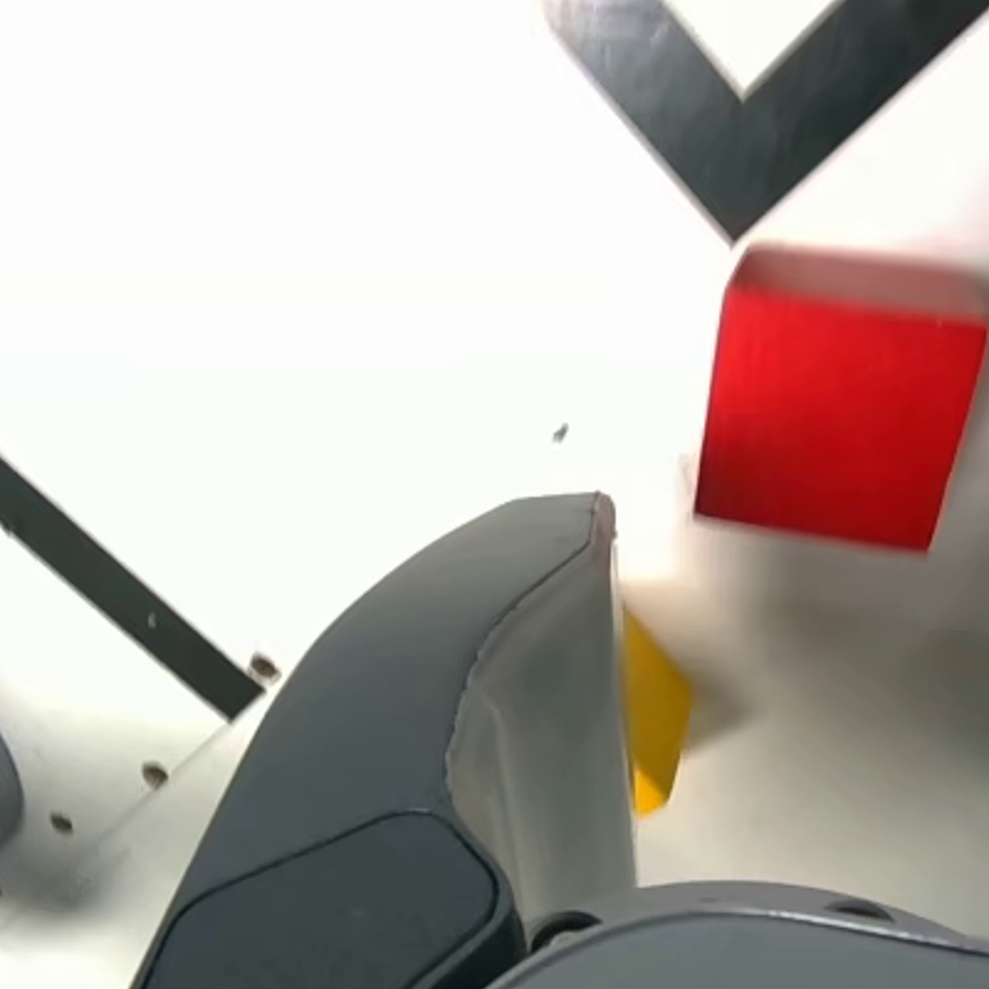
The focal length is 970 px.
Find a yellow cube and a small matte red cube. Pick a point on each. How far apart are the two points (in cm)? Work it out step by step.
Yellow cube: at (656, 688), depth ≈ 22.1 cm
Small matte red cube: at (849, 357), depth ≈ 14.9 cm
Difference across the image ≈ 6.4 cm
Depth difference = 22.1 − 14.9 = 7.2 cm
Total distance = √(difference across the image² + depth difference²) = √(6.4² + 7.2²) = 9.6 cm
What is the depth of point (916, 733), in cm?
22.4
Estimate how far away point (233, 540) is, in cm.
24.1
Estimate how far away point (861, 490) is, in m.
0.159
